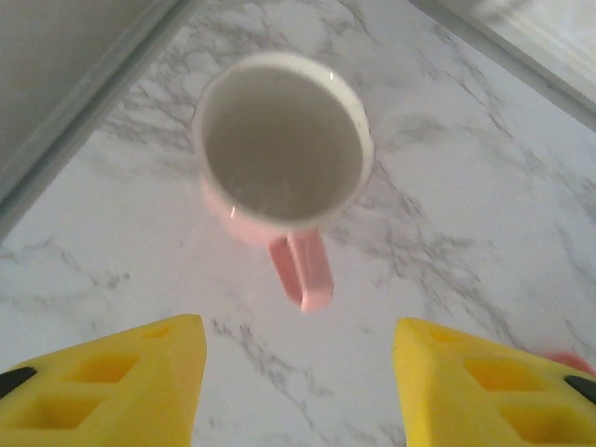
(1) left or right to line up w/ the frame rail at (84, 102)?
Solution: Left.
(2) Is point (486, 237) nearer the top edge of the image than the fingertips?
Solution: Yes.
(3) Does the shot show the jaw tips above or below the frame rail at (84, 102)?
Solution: Below.
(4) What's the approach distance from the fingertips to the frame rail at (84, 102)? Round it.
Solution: 0.20 metres.
